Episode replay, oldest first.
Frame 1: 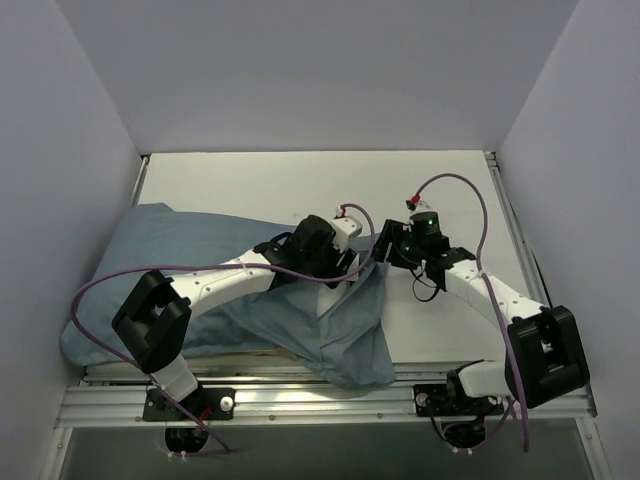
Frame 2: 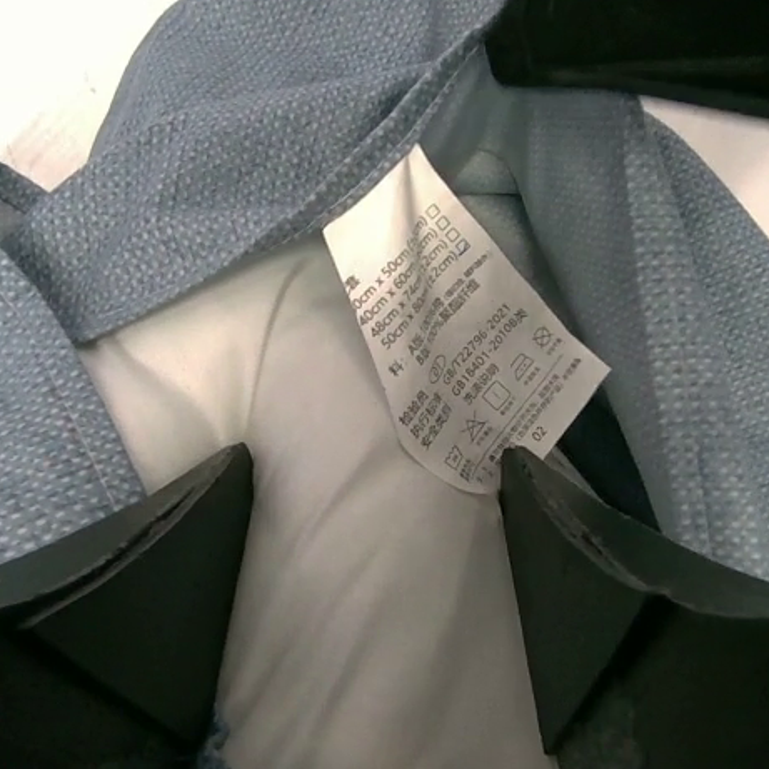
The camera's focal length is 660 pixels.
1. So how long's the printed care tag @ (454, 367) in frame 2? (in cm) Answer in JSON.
{"estimate_cm": 7.0}
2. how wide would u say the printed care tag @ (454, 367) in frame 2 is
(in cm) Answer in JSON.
{"estimate_cm": 3.9}
